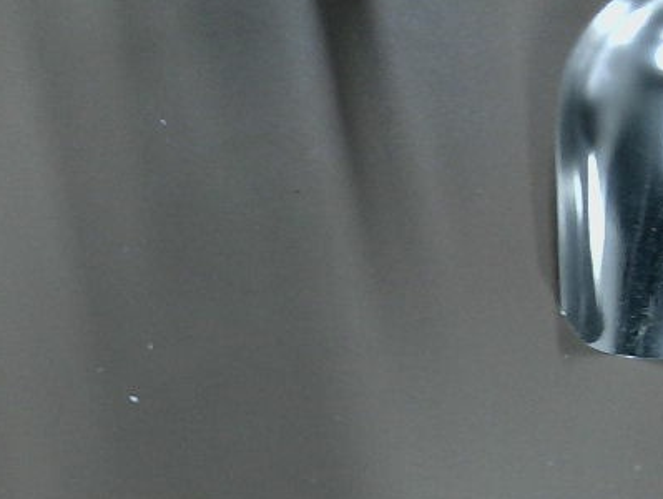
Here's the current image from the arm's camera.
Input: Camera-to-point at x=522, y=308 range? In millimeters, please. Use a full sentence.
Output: The camera sees the point at x=522, y=308 at a depth of 317 millimeters.
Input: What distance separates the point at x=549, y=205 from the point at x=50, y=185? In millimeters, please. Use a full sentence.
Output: The point at x=50, y=185 lies at a distance from the point at x=549, y=205 of about 213 millimeters.
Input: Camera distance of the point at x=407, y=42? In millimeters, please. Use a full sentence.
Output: The photo places the point at x=407, y=42 at a depth of 332 millimeters.
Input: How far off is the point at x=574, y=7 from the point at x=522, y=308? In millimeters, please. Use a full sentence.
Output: distance from the point at x=522, y=308 to the point at x=574, y=7 is roughly 129 millimeters
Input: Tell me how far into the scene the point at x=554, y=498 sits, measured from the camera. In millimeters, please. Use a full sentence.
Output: From the viewpoint of this photo, the point at x=554, y=498 is 309 millimeters away.
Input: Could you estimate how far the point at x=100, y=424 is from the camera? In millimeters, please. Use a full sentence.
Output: The depth of the point at x=100, y=424 is 331 millimeters.
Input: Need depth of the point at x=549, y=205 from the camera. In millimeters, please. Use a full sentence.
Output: Along the camera's viewing axis, the point at x=549, y=205 is 320 millimeters out.
